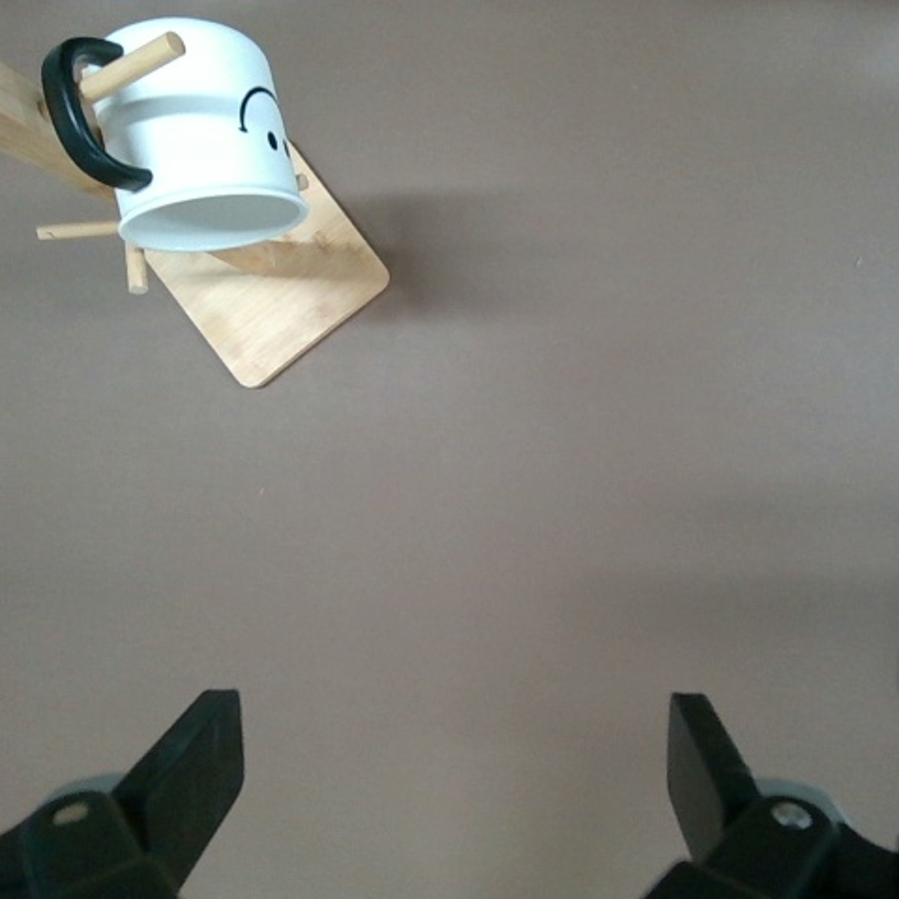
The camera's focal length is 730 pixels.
Input: How far must I push the gripper forward so the fingertips line up with the cup? Use centimeters.
Output: 18.0cm
Input: What planar nudge makes the fingers point straight at the cup? Use centimeters.
Output: 13.0cm to the left, then 18.3cm up
Input: What's the spacing between the jaw tips and the black loop handle? Use centimeters.
Output: 31.8cm
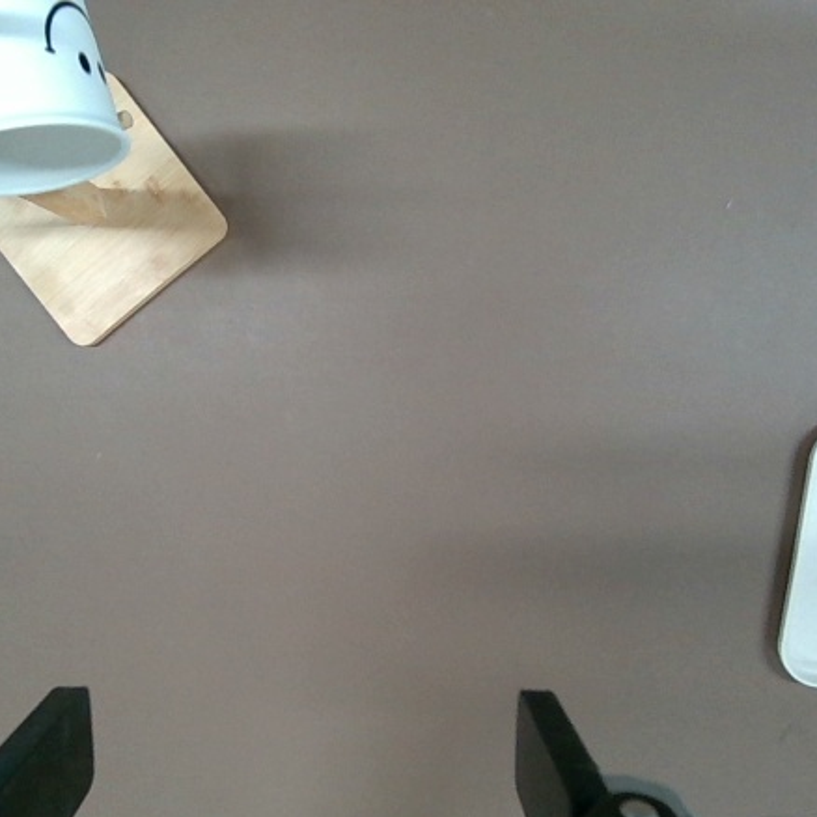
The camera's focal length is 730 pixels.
Input: How far must I push the gripper forward so the fingertips line up with the cup? Use centimeters.
Output: 14.2cm
Input: What planar nudge makes the fingers point straight at the cup? Use centimeters.
Output: 13.0cm to the left, then 19.7cm up
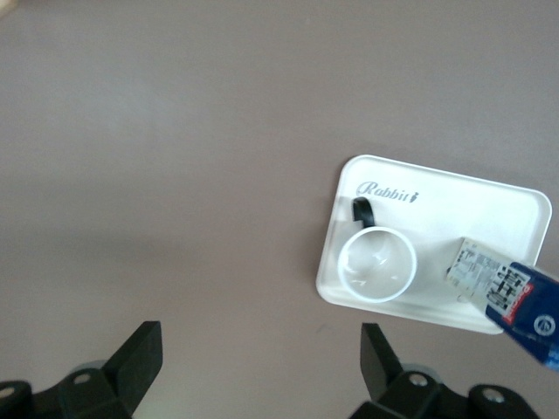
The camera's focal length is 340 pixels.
Input: How far must I push the gripper forward so the fingertips line up with the tray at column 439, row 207? Use centimeters.
Output: 32.8cm
Input: What planar nudge makes the fingers point straight at the tray? Use centimeters.
Output: 23.7cm to the right, then 4.2cm up
